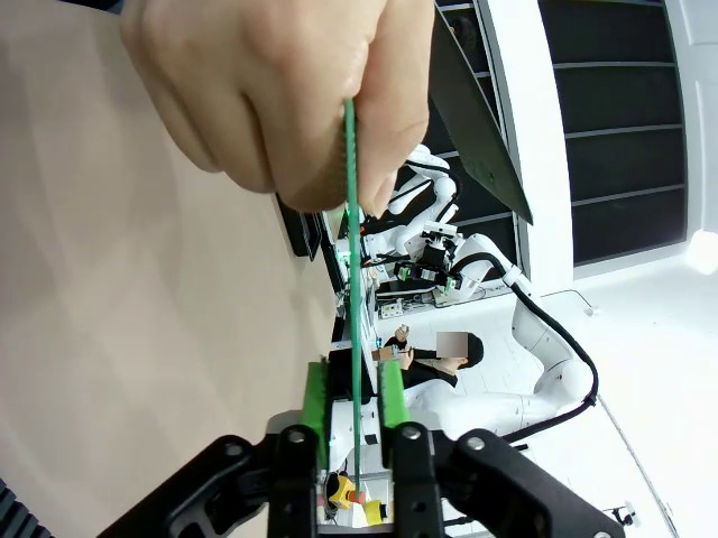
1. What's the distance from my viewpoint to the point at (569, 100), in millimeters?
4031 millimeters
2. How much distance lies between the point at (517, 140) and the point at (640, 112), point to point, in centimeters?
191.3 centimeters
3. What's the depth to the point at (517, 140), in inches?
163.0 inches
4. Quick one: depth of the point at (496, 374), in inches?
150.4 inches
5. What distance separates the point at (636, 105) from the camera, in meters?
3.983 meters
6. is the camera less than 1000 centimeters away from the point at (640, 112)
Yep
